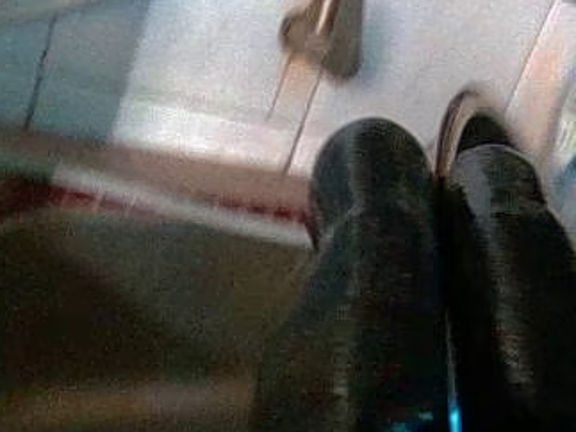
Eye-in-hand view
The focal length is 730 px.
Query: How much distance separates the camera from the surface at (154, 102)?
Result: 19.8 in.
Query: Compute the depth of the surface at (107, 147) in camera coordinates.
Result: 19.6 in.
Query: the camera and the surface at (59, 132) less than 40 in apart? Answer yes or no.
Result: Yes.
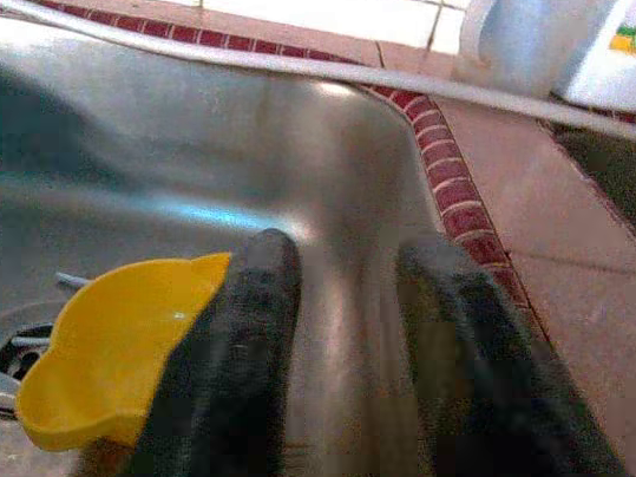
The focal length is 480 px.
Query: How much distance separates the camera from the surface at (509, 36)?
Result: 11.5 in.
Query: Compute the depth of the surface at (30, 180) in camera coordinates.
Result: 14.1 in.
Query: the camera and the surface at (85, 281) less than 8 in apart? Answer yes or no.
Result: No.
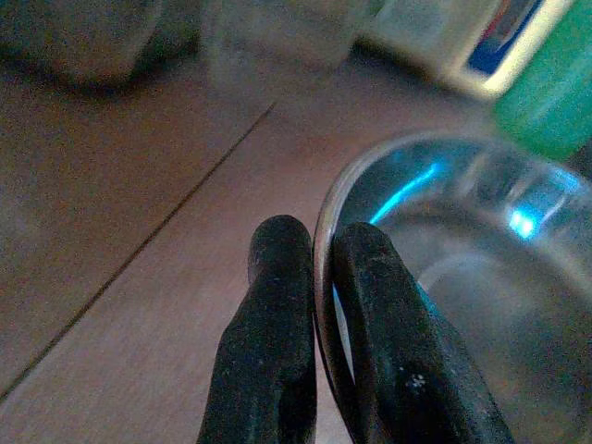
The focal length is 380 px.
Query: How much distance separates the camera from the surface at (530, 359)?
Result: 5.6 in.
Query: Compute the depth of the surface at (221, 65) in camera coordinates.
Result: 7.8 in.
Query: the camera and the surface at (57, 416) less than 8 in apart? Answer yes or no.
Result: Yes.
